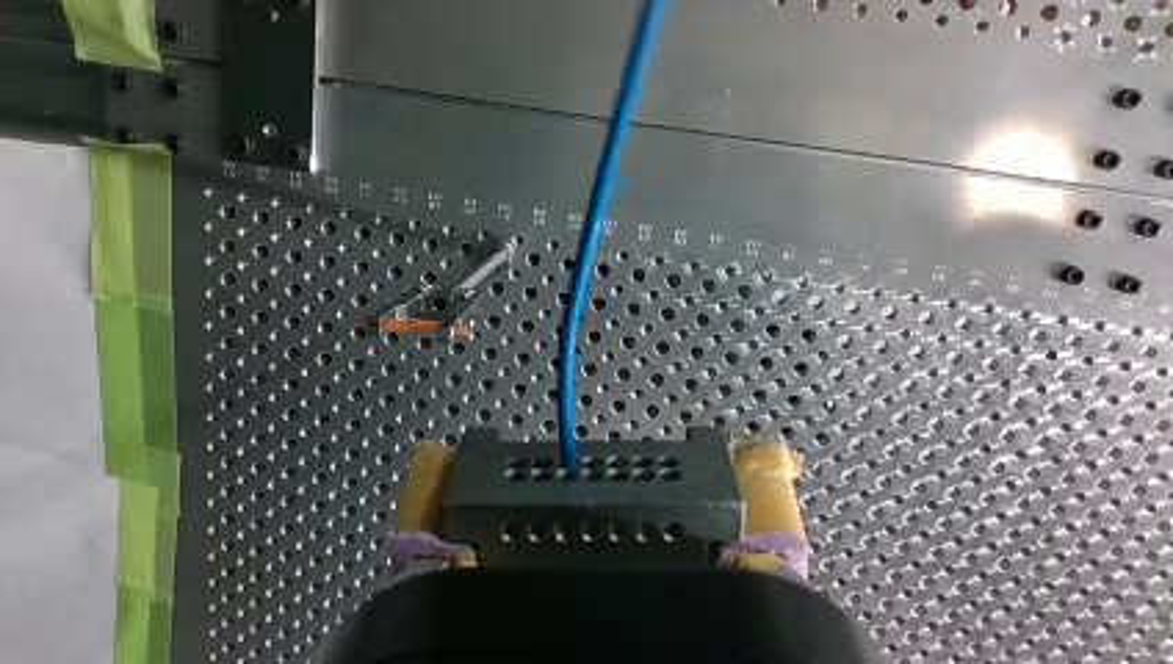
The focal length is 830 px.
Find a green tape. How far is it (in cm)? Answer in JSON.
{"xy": [131, 344], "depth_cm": 51.4}
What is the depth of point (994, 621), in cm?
51.0
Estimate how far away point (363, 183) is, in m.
0.47
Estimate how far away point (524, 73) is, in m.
0.44
